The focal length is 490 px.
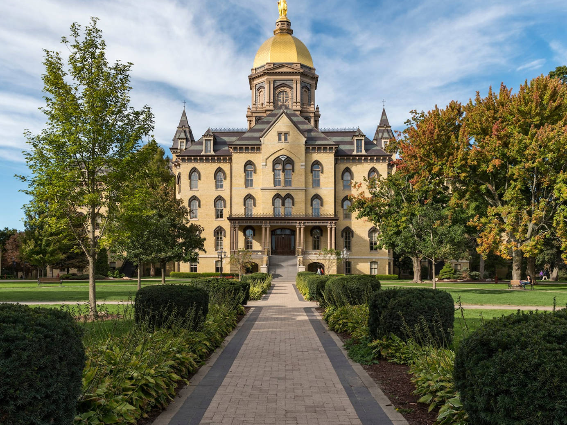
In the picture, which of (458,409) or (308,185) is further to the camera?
(308,185)

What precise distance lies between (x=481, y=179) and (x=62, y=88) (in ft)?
83.0

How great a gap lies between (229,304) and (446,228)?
15679 mm

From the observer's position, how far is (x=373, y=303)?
1007cm

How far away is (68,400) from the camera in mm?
4048

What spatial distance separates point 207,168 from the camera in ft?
182

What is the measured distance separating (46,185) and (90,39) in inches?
177

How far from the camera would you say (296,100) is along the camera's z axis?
205ft

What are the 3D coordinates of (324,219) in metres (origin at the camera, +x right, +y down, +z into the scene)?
(4.21, 0.75, 51.53)

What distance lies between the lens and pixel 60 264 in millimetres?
55893

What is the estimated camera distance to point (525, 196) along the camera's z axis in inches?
1173

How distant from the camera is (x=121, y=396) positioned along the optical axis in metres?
5.66

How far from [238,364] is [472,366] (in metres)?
5.70

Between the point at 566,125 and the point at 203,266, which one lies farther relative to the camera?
the point at 203,266

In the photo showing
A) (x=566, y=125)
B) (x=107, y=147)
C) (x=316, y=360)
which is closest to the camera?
(x=316, y=360)

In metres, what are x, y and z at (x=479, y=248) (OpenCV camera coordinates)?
(11.09, 2.00, 28.23)

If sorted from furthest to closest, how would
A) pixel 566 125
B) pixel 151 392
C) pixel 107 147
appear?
pixel 566 125, pixel 107 147, pixel 151 392

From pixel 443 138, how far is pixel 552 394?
2715 centimetres

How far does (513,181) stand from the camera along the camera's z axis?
91.4 ft

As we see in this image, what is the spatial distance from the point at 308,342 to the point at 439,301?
3870mm

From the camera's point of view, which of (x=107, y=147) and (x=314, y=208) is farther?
(x=314, y=208)

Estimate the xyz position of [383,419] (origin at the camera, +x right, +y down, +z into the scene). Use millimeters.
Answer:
(1215, 2516, 6109)

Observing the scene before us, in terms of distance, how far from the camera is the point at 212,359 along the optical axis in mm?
9769
